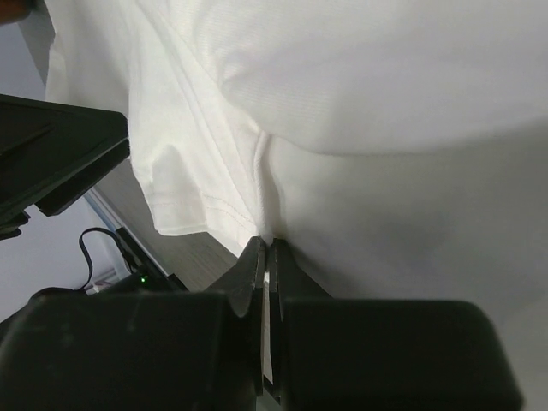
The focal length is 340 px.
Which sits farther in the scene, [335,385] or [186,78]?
[186,78]

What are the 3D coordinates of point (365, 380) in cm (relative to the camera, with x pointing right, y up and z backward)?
(0.8, -1.6, -3.0)

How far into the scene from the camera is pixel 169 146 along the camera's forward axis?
17.9 cm

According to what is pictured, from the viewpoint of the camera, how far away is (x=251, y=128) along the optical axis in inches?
4.98

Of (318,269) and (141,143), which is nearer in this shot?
(318,269)

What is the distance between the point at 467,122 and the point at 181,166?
0.143 m

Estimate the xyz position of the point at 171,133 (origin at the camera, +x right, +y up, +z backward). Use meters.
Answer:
(-0.054, 0.037, -0.174)

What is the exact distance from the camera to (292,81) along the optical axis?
0.100 metres

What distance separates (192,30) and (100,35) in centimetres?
10.7

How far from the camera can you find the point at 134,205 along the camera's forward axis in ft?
1.120

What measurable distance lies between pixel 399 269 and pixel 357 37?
0.221 feet

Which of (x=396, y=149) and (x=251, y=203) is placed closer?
(x=396, y=149)

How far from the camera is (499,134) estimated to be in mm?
69

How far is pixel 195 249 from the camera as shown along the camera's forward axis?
25.2 cm

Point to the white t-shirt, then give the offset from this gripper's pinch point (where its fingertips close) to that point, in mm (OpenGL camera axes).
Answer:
(385, 128), offset (31, 37, 64)

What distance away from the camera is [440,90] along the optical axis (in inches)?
2.87

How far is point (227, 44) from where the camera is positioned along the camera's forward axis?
115 mm

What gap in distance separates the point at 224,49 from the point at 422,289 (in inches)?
4.05
